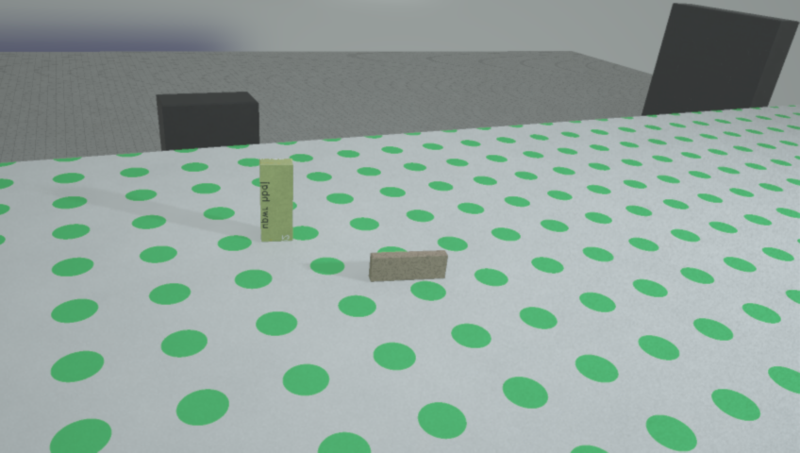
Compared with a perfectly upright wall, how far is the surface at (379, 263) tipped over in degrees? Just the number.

0

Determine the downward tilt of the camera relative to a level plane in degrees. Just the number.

27

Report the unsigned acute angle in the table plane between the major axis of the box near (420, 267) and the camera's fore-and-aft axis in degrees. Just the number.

74

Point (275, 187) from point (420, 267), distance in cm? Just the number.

11.6

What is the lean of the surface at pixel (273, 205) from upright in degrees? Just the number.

0

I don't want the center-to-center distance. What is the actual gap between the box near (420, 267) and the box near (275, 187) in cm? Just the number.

7.1

